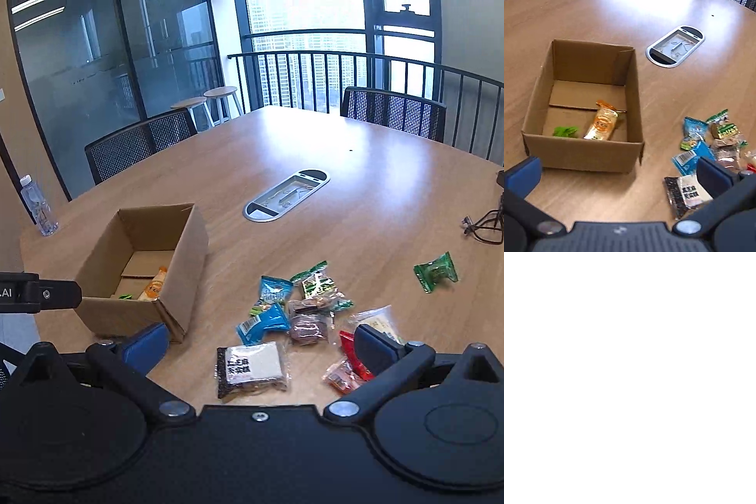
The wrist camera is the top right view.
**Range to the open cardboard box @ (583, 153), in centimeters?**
29.9 cm.

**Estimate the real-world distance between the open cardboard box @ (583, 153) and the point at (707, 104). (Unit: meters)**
0.303 m.

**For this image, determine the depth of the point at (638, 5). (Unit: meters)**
0.715 m.

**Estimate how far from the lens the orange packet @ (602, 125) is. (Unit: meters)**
0.369 m.

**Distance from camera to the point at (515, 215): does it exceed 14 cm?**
No.

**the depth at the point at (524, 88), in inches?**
17.2 in.

